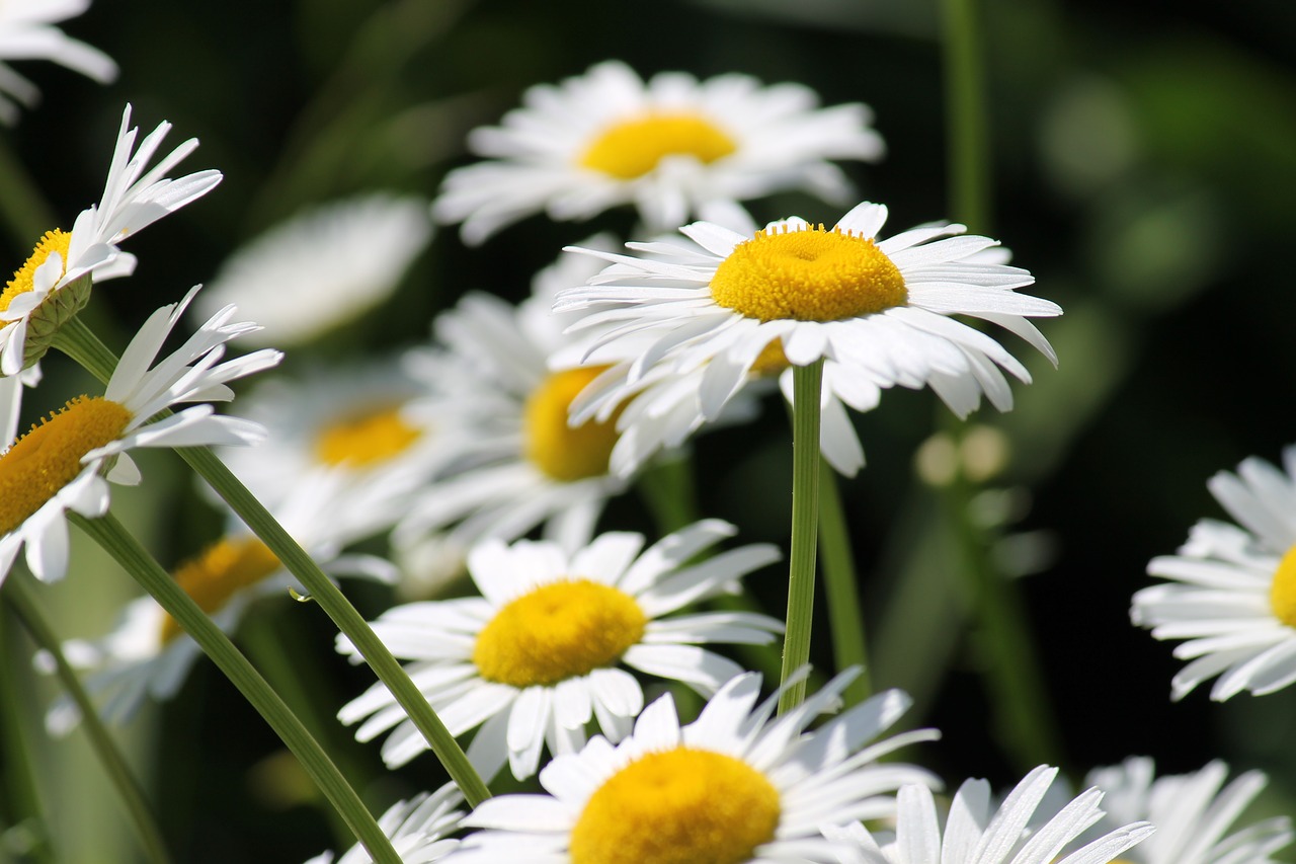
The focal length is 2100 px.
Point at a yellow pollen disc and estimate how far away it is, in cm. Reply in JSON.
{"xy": [676, 812], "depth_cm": 20.3}
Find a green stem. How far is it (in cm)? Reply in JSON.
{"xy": [308, 575], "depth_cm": 21.1}
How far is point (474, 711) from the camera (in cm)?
24.8
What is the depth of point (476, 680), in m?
0.256
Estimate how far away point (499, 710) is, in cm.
24.9
